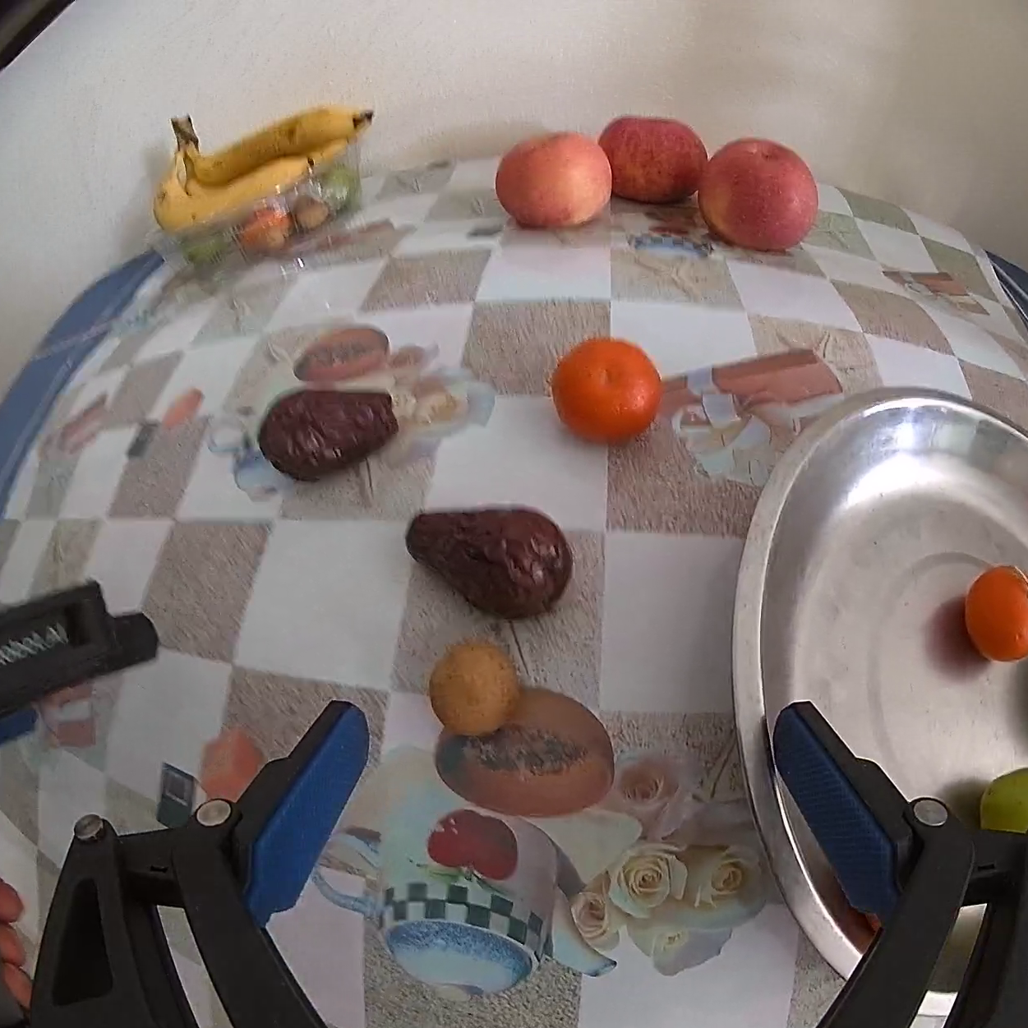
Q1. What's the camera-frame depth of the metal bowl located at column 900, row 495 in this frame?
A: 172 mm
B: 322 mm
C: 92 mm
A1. A

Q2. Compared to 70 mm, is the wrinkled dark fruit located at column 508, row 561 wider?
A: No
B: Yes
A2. A

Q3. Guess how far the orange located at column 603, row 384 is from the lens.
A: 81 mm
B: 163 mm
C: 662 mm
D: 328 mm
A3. B

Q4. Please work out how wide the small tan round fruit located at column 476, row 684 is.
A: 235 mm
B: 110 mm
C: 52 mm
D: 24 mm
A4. D

